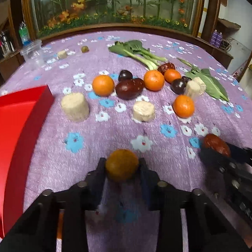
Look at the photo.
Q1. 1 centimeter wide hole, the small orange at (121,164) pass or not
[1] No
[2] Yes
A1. [1] No

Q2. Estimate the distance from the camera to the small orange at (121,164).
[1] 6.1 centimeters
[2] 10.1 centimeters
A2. [2] 10.1 centimeters

